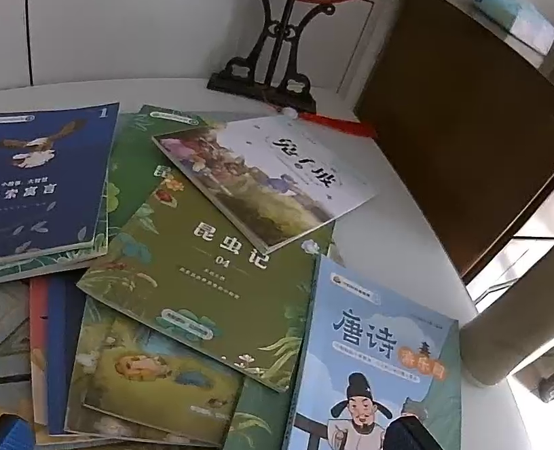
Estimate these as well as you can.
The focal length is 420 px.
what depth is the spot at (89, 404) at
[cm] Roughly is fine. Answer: 23 cm
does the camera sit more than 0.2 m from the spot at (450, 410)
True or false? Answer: true
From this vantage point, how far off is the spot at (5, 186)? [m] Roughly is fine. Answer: 0.33 m
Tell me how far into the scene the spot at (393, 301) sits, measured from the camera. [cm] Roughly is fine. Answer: 38 cm
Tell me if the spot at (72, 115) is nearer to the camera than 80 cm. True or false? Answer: true
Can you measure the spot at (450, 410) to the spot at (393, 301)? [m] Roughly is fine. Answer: 0.11 m
